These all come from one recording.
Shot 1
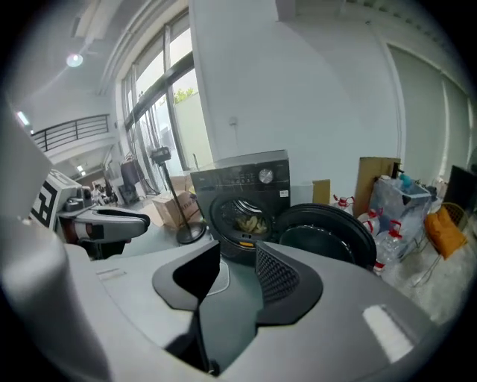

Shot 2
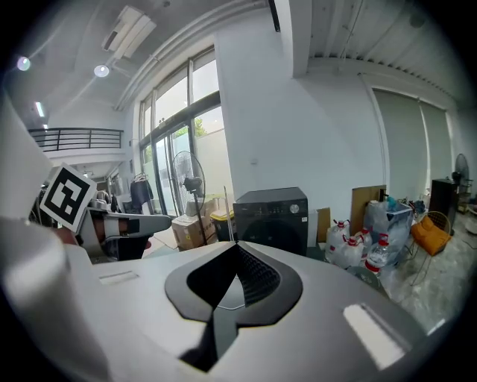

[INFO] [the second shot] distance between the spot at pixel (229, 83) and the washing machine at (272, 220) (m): 2.045
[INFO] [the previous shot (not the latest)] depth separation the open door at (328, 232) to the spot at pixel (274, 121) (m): 0.669
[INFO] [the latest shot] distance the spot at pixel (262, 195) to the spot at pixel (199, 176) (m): 1.663
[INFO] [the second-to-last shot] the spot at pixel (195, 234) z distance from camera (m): 1.283
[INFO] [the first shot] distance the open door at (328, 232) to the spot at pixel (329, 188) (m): 0.936
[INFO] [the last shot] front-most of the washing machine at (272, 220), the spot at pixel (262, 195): washing machine at (272, 220)
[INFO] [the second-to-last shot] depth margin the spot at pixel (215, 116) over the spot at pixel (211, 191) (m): 0.531
